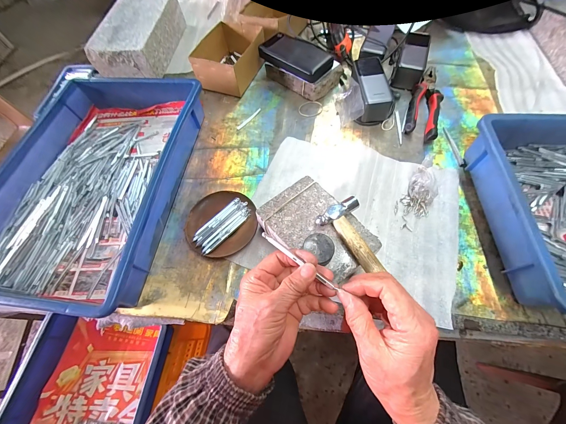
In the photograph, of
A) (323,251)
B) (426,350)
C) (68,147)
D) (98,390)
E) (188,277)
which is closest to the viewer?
(426,350)

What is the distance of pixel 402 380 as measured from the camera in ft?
0.603

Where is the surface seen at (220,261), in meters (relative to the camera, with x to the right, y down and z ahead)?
(-0.098, 0.077, 0.374)

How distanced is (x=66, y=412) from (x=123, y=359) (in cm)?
14.0

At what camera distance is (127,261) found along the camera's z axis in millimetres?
309

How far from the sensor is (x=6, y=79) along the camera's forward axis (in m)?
1.328

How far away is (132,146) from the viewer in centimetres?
48.0

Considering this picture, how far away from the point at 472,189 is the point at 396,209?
13.8 centimetres

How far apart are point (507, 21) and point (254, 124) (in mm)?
664

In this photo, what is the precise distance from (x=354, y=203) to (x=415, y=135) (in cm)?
25.7

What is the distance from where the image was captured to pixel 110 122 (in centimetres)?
52.2

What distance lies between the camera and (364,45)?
0.525 metres

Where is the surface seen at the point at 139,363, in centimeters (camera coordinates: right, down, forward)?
(-33.4, 35.4, 55.7)

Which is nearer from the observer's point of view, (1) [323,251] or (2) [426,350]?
(2) [426,350]

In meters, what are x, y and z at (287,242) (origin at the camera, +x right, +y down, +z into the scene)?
(0.006, 0.041, 0.320)

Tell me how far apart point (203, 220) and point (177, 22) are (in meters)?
0.583

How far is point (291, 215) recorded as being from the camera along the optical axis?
0.337 meters

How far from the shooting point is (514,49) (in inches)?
21.89

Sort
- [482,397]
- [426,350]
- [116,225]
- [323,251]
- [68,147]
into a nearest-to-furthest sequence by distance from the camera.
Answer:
[426,350] → [323,251] → [116,225] → [68,147] → [482,397]

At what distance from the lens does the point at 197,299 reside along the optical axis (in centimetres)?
35.4

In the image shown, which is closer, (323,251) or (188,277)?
(323,251)

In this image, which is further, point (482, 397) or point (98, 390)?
point (482, 397)

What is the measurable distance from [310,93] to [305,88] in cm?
1.4
